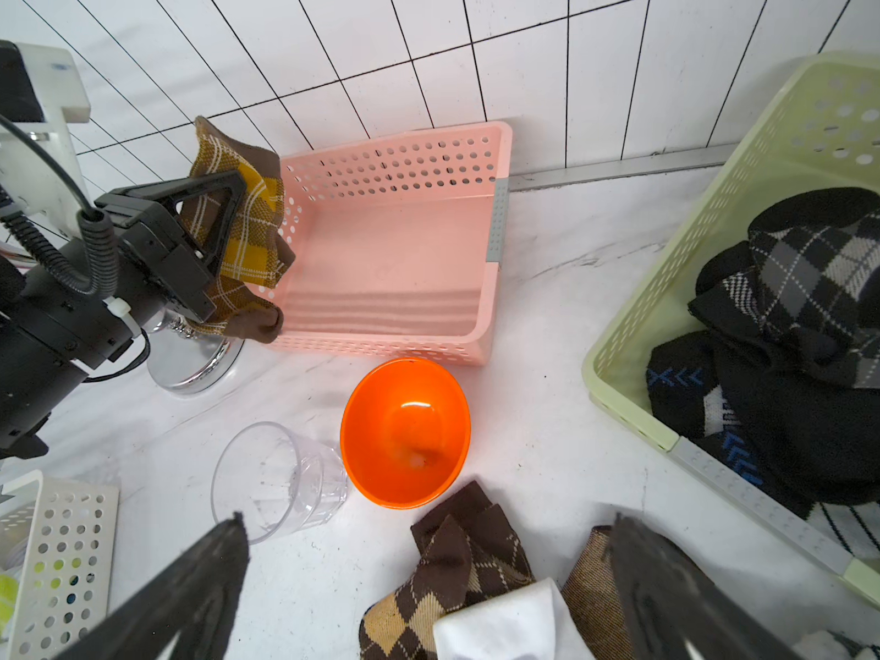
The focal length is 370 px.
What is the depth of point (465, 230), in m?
0.416
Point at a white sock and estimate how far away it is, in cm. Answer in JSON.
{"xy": [507, 628], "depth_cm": 23.4}
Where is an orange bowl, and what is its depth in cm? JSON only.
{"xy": [403, 435], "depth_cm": 33.7}
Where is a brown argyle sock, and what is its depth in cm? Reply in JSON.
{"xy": [461, 571], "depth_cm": 25.4}
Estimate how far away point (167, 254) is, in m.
0.217
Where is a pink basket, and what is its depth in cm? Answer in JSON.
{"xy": [398, 257], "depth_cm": 43.4}
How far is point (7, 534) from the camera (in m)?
0.406
